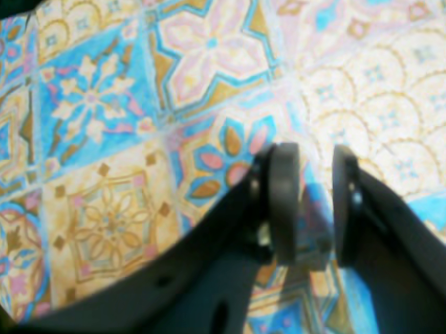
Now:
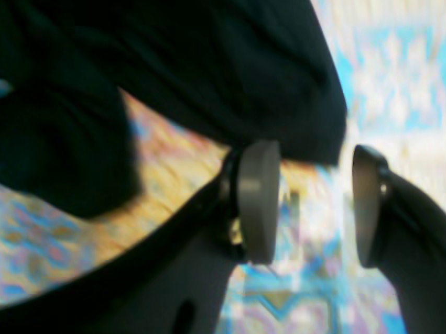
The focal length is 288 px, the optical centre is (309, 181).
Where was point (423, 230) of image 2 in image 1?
on the gripper
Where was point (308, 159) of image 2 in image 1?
out of view
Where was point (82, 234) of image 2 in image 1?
[28, 22]
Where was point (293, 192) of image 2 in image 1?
out of view
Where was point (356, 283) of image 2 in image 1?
out of view
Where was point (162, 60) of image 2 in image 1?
out of view
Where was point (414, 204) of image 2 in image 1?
on the gripper
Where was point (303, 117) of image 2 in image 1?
out of view
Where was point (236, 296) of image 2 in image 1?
[168, 11]
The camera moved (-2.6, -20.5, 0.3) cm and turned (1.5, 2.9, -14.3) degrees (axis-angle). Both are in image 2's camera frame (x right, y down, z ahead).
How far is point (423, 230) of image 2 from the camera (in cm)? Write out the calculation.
Same point in image 1: it moves with the camera, so can't triangulate
Depth ≈ 7.1 cm
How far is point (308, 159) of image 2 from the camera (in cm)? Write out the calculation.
Same point in image 1: out of view, so can't triangulate
Depth ≈ 19.6 cm
